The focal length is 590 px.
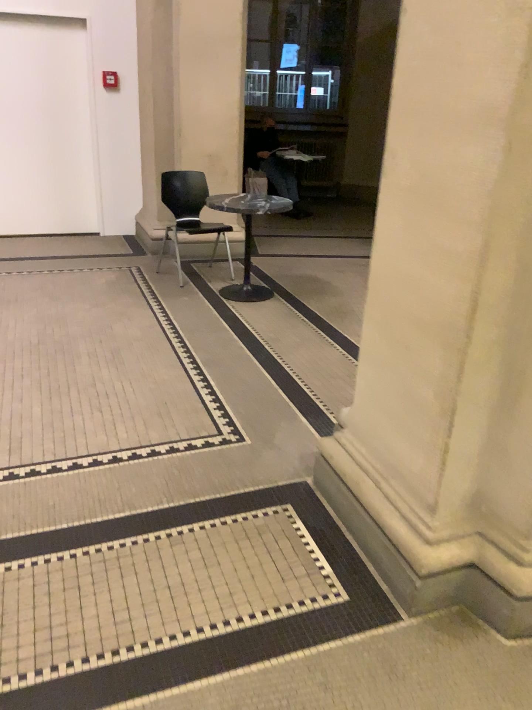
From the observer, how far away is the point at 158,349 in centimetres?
353

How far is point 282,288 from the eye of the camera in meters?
4.75

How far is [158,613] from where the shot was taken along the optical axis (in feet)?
5.74

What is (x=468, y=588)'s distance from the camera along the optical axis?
71.0 inches

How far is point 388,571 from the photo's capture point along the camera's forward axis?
187 centimetres

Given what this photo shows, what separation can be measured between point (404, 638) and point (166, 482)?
1.05 metres

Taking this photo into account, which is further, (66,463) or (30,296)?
(30,296)

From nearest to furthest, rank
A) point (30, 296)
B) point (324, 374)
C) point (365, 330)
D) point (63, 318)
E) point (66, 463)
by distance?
point (365, 330) → point (66, 463) → point (324, 374) → point (63, 318) → point (30, 296)

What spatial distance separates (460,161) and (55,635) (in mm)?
1698

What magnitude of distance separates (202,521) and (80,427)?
87cm

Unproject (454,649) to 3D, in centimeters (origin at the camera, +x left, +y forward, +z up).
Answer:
(-54, 169, -86)

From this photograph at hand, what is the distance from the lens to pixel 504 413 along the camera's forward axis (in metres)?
1.65

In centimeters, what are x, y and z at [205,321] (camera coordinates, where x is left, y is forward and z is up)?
(40, 398, 17)

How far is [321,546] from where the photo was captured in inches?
79.7

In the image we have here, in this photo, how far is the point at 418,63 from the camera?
5.32 ft

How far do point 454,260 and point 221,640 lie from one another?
1.24 metres

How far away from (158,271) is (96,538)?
3.25m

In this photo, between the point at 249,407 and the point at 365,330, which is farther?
the point at 249,407

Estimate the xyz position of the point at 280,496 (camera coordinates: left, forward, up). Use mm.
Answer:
(-58, 2279, -577)

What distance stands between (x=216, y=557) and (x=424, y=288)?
1.10m

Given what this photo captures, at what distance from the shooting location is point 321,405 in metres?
2.99

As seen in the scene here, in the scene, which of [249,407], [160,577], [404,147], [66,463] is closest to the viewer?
[404,147]

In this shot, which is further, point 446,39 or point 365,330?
point 365,330
